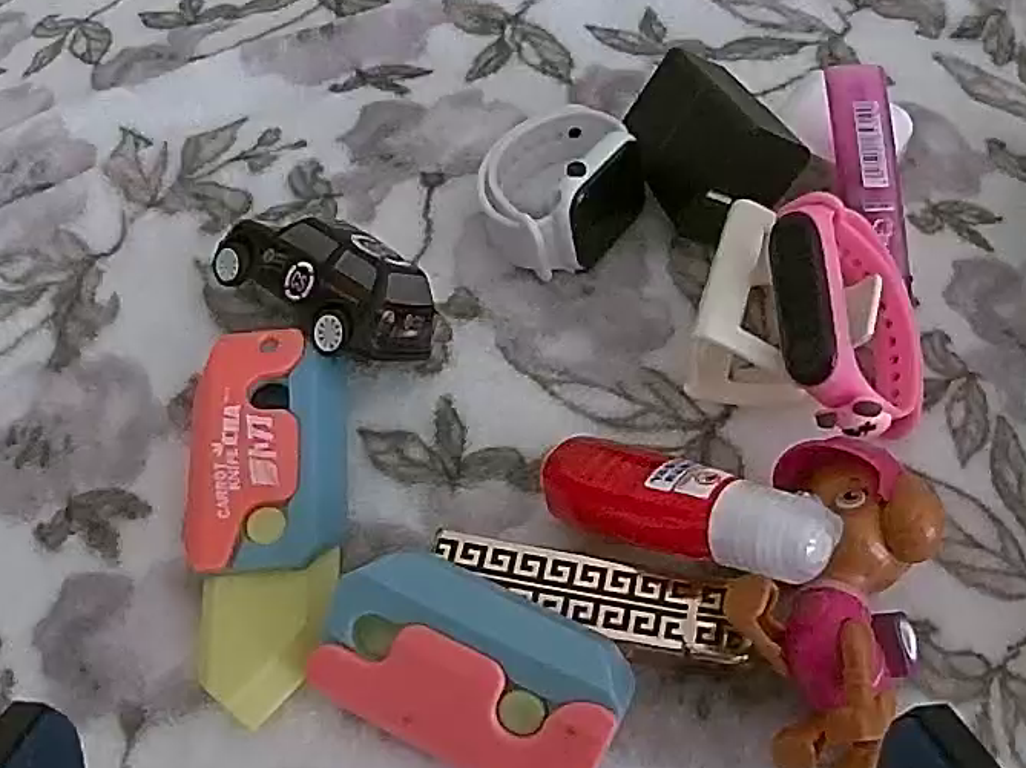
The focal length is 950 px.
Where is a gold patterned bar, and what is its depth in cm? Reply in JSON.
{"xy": [580, 595], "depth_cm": 22.3}
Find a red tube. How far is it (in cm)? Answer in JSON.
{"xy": [664, 498], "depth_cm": 21.1}
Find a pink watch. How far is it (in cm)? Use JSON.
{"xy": [841, 311], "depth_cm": 22.5}
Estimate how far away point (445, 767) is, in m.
0.22
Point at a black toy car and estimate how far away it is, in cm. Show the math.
Position in the image: (330, 284)
Opposite edges: (305, 329), (368, 233)
Size in the image = sqrt((368 - 305)**2 + (329 - 233)**2) = 115 px
Real size ~ 3.2 cm
Depth = focal length * real size / size in the image = 950 * 3.2 / 115 = 26.4 cm
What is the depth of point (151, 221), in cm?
31.8
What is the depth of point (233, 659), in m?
0.22
